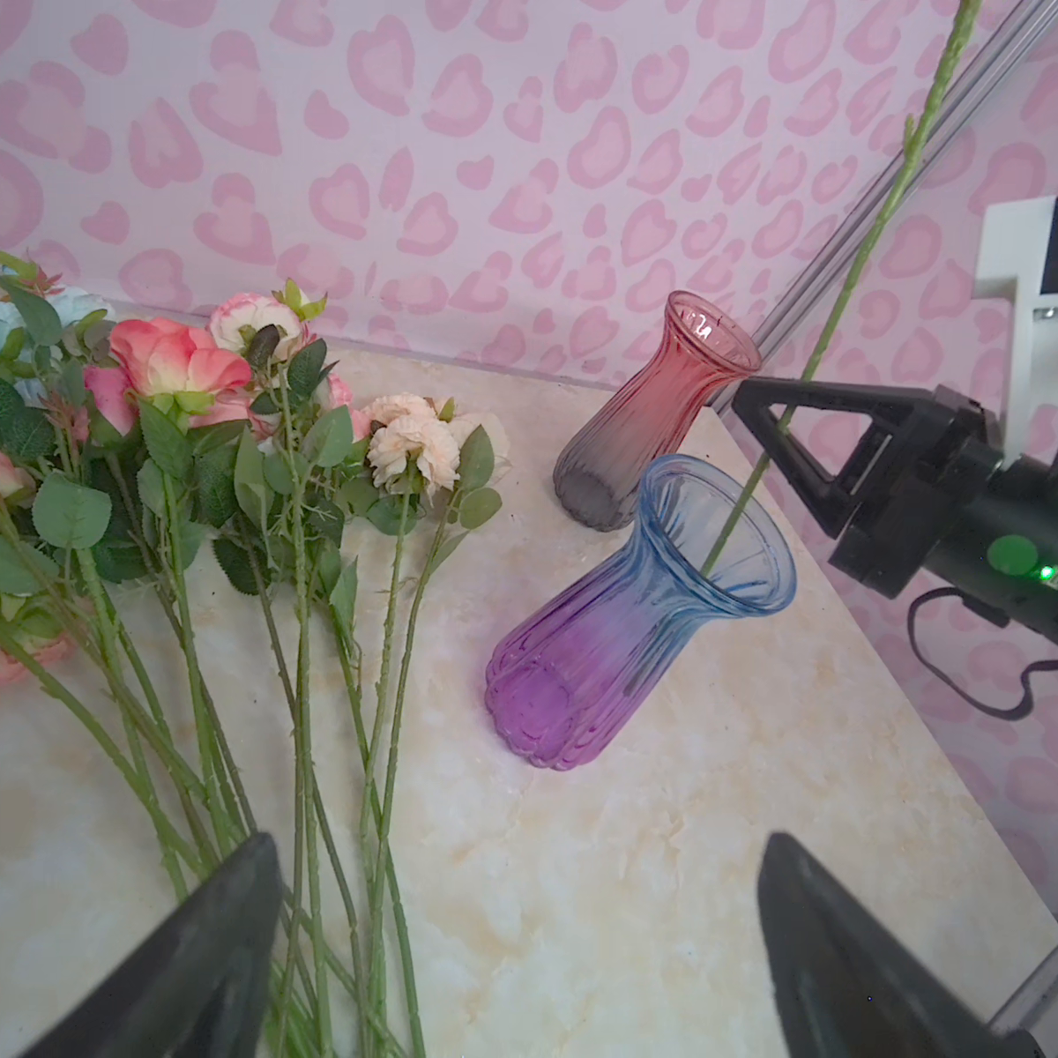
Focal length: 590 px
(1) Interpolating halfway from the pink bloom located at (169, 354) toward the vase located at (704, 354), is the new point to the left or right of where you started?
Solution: Right.
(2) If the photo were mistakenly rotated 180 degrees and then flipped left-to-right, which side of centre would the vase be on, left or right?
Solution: Right.
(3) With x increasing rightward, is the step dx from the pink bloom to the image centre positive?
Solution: Yes.
